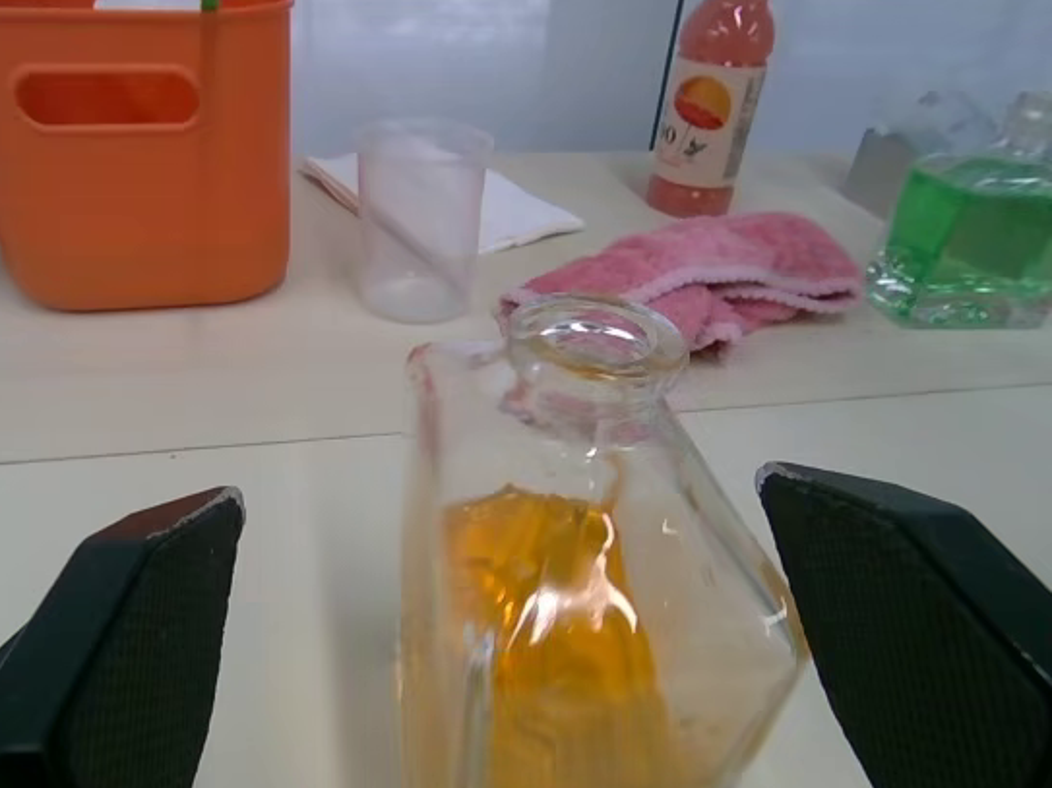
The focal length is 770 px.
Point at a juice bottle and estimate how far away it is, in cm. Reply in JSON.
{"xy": [727, 43], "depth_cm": 50.0}
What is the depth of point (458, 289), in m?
0.411
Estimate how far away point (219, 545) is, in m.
0.091
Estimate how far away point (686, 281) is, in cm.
38.5
